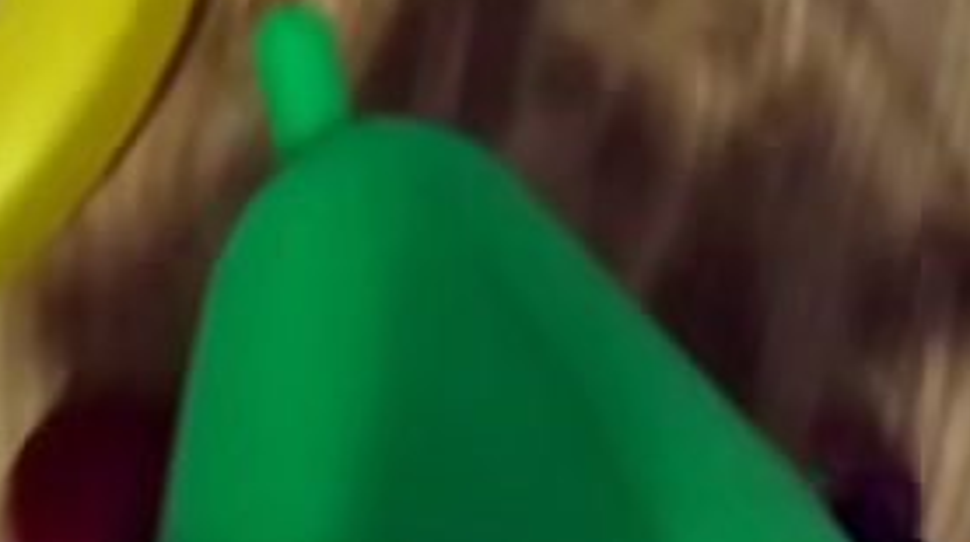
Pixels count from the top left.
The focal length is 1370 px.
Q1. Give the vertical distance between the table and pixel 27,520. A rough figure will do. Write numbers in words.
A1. Three centimetres

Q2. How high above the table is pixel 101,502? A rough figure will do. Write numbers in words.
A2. Four centimetres

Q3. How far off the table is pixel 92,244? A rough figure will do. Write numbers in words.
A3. Zero centimetres

